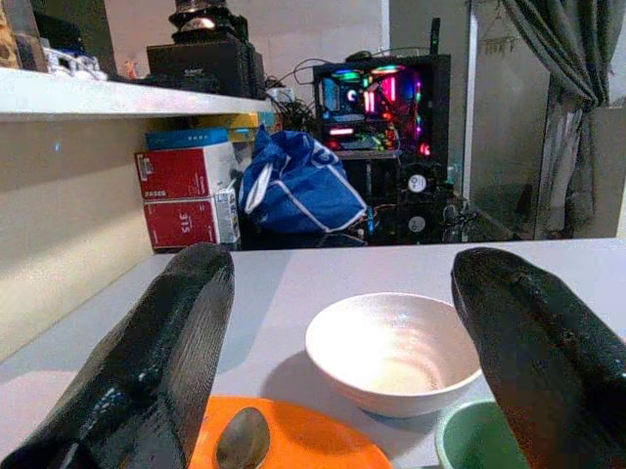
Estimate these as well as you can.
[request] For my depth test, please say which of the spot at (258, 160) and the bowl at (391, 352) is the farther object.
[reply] The spot at (258, 160) is the more distant one.
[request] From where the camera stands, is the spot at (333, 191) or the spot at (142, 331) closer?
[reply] Looks like the spot at (142, 331).
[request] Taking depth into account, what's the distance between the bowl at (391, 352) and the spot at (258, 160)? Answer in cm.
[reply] Around 58.4 cm, point to point.
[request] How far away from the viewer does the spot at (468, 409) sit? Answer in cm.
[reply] Maybe 23.9 cm.
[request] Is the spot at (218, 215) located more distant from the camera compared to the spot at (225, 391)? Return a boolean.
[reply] True
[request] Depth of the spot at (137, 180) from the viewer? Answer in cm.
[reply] Looks like 82.3 cm.
